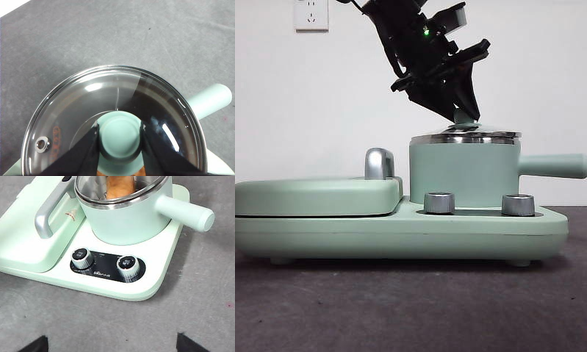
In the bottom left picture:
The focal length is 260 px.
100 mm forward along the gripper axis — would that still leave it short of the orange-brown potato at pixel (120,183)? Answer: yep
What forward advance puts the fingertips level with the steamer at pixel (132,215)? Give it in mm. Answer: 287 mm
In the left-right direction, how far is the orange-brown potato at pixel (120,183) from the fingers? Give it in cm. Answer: 1.4 cm to the right
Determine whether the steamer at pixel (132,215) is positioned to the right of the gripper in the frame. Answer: yep
